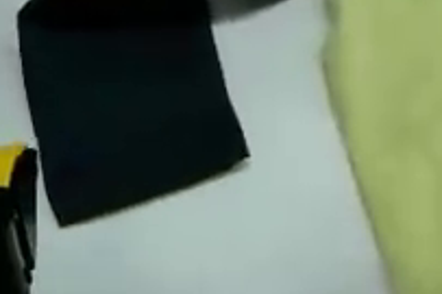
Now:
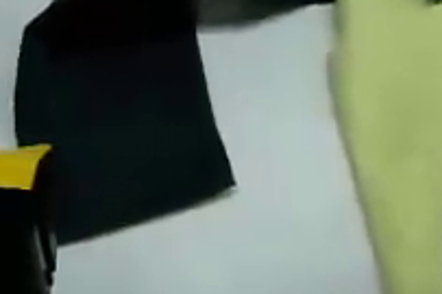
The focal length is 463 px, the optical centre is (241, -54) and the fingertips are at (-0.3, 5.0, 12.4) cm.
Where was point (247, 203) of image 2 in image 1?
[245, 187]
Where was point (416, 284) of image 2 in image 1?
[420, 272]
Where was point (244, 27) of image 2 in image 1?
[237, 18]
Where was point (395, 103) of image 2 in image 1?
[391, 92]
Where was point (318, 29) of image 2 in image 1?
[311, 18]
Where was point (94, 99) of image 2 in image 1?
[96, 86]
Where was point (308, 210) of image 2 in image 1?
[305, 198]
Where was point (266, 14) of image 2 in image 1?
[257, 5]
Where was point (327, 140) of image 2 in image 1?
[325, 132]
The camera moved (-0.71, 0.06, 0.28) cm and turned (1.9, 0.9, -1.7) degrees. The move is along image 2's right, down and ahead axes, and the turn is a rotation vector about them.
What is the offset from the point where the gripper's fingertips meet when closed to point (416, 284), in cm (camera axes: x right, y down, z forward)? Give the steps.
In image 1: (420, 272)
Lens distortion: too large to triangulate
Depth by eye ≈ 14.2 cm
Right of the camera ≈ 7.2 cm
Down from the camera ≈ 13.8 cm
From the fingertips = (right, down, depth) - fingertips = (7.2, 13.8, 14.2) - (-0.3, 5.0, 12.4) = (7.5, 8.8, 1.8) cm
Would closing now pinch that exact spot? no
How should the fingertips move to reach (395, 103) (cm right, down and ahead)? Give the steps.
In image 1: (391, 92)
Lens distortion: too large to triangulate
Depth by eye ≈ 20.3 cm
Right of the camera ≈ 7.3 cm
Down from the camera ≈ 7.5 cm
From the fingertips = (right, down, depth) - fingertips = (7.3, 7.5, 20.3) - (-0.3, 5.0, 12.4) = (7.6, 2.5, 7.9) cm
Would closing now pinch that exact spot? no
